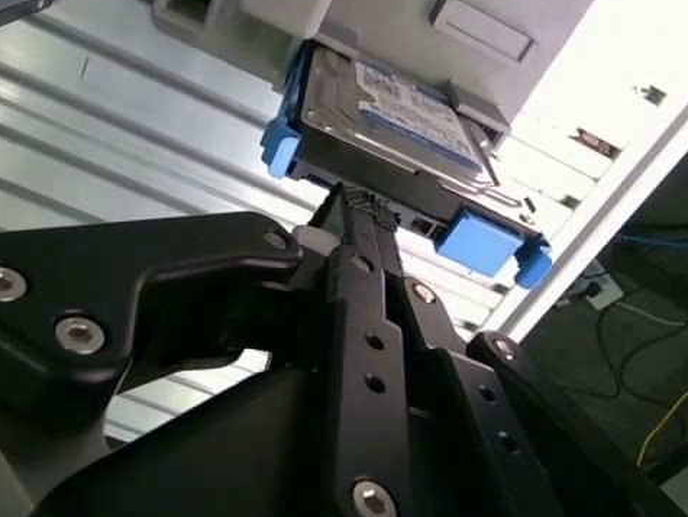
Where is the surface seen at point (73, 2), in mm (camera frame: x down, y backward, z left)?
(-147, -319, 155)

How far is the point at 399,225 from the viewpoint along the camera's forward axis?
22.0 centimetres

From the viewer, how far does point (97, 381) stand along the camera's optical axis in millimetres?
66

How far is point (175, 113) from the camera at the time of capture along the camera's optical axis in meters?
0.35

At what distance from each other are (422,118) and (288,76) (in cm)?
7.3

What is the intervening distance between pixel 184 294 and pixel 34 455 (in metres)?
0.04

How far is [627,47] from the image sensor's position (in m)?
0.34

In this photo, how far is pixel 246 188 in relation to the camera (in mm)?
384

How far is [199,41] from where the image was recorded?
0.33 metres

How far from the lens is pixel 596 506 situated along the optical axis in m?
0.10

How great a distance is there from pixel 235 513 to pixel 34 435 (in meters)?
0.03

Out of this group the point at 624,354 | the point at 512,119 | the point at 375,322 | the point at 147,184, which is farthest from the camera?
the point at 624,354

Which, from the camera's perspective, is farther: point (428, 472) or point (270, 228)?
point (270, 228)

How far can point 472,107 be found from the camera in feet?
1.02

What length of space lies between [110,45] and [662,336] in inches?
59.85

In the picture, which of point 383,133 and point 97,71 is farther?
point 97,71

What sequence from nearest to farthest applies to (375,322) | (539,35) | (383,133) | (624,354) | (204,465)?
(204,465) → (375,322) → (383,133) → (539,35) → (624,354)

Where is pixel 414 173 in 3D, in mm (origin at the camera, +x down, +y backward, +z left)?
(-31, -208, -25)

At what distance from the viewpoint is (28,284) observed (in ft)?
0.23

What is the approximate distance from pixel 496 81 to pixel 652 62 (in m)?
0.09

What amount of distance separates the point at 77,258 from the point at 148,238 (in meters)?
0.01

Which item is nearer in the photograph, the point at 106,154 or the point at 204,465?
the point at 204,465

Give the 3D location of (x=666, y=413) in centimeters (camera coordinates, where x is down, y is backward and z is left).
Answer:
(43.2, -163.3, -89.8)
